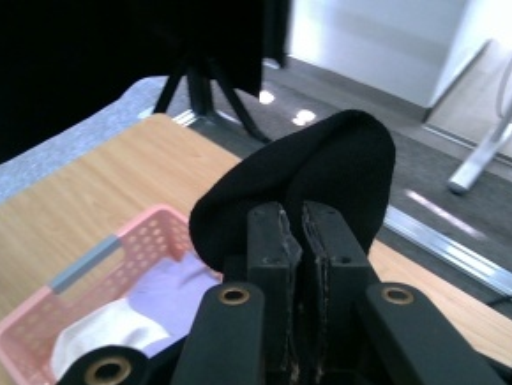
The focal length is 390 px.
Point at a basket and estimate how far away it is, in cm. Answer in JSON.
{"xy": [152, 239], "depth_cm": 44.7}
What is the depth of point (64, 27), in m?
0.997
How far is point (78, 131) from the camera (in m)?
1.634
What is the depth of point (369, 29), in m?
1.531
